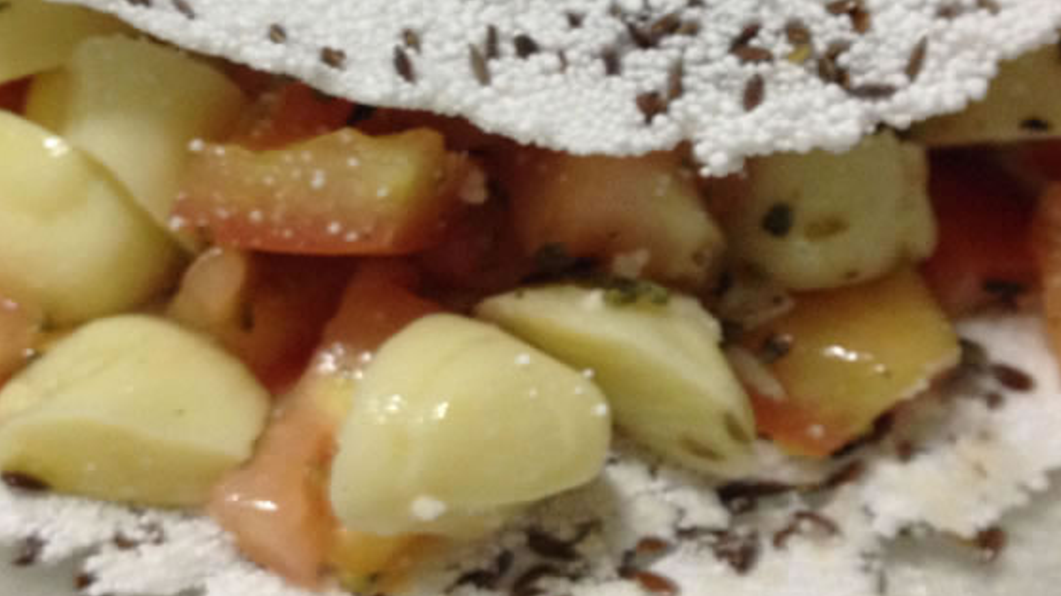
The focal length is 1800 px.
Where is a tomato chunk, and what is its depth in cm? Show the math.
Location: (309, 444)
Edges: (277, 574), (383, 261)
Span in the image = √((383 - 277)² + (574 - 261)²) = 330 px
Real span ≈ 3.4 cm
Distance from the camera = focal length × real span / span in the image = 1800 × 3.4 / 330 = 18.5 cm
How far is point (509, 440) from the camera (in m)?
0.175
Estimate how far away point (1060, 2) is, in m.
0.184
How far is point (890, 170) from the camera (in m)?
0.196
